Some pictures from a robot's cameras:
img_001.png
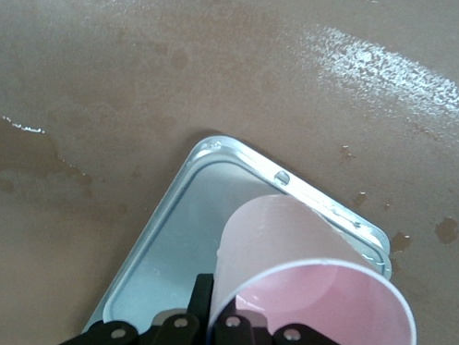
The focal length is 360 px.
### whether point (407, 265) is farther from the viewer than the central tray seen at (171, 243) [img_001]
yes

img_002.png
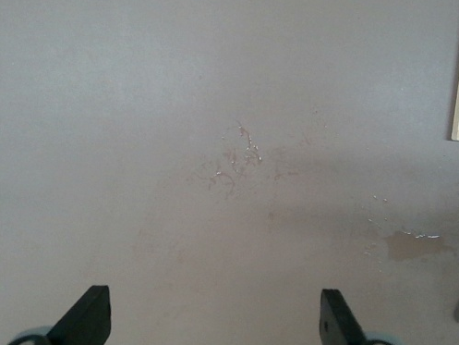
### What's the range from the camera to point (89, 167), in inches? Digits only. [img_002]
23.7

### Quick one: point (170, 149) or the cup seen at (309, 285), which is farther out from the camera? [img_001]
point (170, 149)

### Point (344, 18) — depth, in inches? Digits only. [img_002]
21.9

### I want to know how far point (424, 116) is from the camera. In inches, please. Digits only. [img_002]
22.8

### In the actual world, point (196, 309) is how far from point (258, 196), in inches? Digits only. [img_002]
9.2

